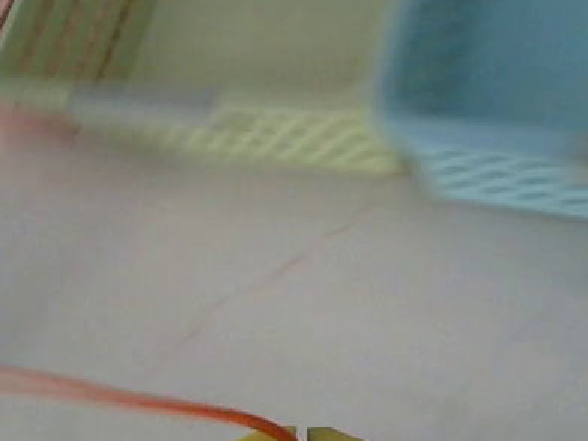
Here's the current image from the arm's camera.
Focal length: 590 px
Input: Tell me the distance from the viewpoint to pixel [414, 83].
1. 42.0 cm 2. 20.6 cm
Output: 2. 20.6 cm
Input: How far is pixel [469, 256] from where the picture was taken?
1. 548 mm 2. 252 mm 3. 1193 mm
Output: 2. 252 mm
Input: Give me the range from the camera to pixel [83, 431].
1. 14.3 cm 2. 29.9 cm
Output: 2. 29.9 cm
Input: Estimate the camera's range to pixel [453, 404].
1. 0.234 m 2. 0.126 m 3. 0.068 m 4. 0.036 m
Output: 1. 0.234 m
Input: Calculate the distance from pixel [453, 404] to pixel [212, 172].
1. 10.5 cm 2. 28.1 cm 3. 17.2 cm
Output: 3. 17.2 cm
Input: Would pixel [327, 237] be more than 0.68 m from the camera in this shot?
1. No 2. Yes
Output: 1. No
